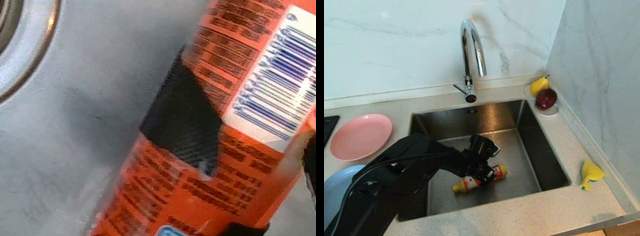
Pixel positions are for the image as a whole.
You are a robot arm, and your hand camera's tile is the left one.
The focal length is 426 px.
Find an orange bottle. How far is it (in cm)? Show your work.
Position in the image: (202, 198)
Opposite edges: (152, 102), (288, 192)
Span in the image = √((288 − 152)² + (192 − 102)²) = 163 px
Actual span ≈ 5.0 cm
Distance from the camera = focal length × actual span ÷ span in the image = 426 × 5.0 ÷ 163 = 13.1 cm
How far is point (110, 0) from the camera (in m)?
0.166
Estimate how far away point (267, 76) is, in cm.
11.5
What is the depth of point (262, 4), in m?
0.114
